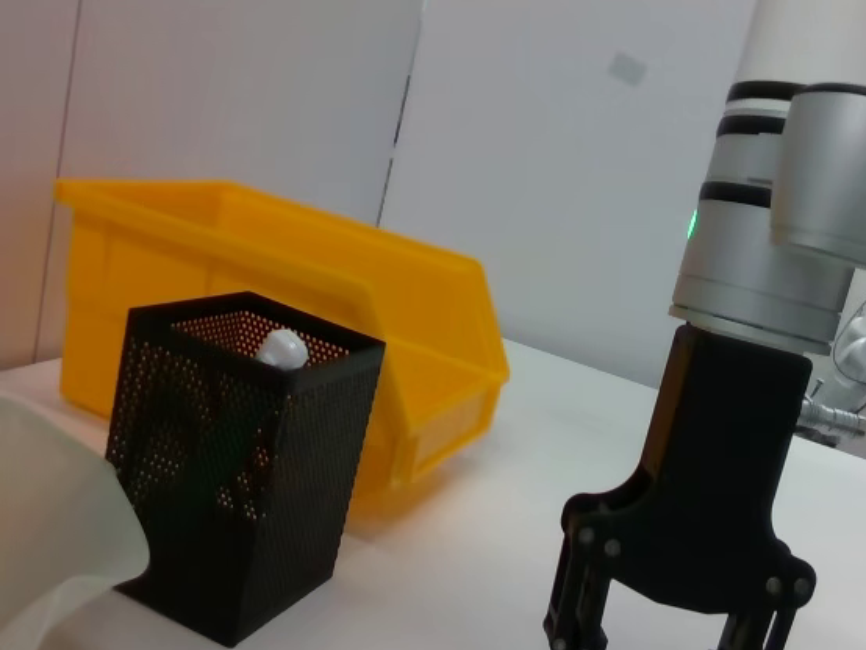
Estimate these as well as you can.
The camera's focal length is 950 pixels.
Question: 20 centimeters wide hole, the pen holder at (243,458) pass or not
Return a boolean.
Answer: True

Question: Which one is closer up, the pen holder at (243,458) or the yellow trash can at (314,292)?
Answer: pen holder

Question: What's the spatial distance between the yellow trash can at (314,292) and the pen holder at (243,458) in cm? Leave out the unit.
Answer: 12.2

